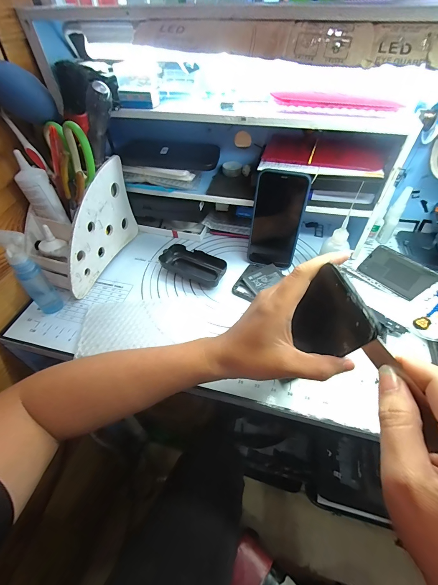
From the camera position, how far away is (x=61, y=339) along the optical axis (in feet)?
1.206

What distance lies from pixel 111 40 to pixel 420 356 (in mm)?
576

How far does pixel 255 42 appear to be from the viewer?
0.262 metres

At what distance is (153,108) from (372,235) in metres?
0.402

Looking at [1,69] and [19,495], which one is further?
[1,69]

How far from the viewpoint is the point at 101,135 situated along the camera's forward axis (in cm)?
34.2

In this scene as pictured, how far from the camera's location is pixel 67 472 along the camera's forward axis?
1.979 ft

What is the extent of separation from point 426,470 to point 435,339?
0.258 m

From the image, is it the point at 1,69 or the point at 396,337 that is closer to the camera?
the point at 1,69

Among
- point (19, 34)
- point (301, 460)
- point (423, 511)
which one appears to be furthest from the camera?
point (301, 460)

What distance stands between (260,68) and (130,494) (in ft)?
3.696

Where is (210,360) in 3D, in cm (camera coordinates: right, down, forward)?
(-0.9, 6.8, 26.9)

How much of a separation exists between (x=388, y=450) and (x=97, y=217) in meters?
0.426

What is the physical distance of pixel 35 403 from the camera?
276 millimetres

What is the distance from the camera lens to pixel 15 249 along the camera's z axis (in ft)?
1.048

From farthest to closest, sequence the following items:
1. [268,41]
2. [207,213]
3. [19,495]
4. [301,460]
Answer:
[301,460] → [207,213] → [268,41] → [19,495]

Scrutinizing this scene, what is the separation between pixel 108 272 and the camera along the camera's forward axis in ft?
1.483

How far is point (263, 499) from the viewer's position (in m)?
0.865

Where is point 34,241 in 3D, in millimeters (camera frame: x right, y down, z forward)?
(-270, -75, 394)

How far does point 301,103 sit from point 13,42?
1.154 ft

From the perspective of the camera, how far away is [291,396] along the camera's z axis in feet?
1.042

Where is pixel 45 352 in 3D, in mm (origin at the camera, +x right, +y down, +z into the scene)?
(-233, 81, 362)
